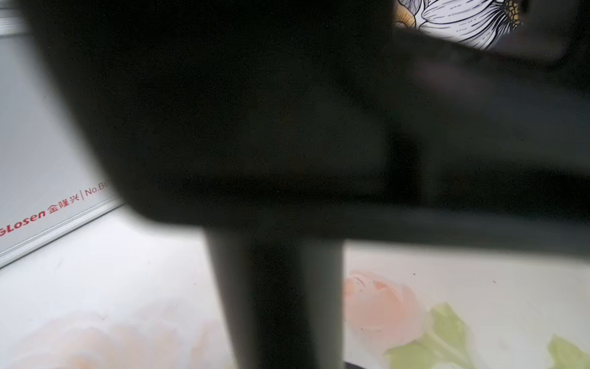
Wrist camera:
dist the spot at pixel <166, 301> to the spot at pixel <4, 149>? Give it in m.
~0.110 m

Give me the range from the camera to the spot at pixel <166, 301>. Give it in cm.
~17.8 cm

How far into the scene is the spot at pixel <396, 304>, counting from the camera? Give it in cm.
~17.6 cm

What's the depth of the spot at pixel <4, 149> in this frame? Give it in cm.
~18.2 cm

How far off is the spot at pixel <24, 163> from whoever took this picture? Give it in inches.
~7.5 in

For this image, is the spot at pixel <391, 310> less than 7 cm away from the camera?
no

